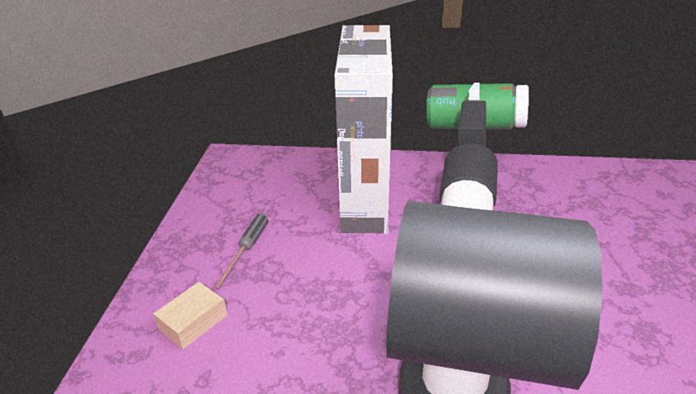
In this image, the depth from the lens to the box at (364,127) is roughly 0.587 metres.
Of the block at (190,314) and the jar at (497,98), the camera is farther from the jar.
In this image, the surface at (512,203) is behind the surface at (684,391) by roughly 0.239 metres.
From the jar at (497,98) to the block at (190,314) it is 0.457 metres.
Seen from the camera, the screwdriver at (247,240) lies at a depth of 0.642 metres.
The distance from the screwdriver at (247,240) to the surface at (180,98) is 2.260 metres.
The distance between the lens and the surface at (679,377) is 0.494 metres.
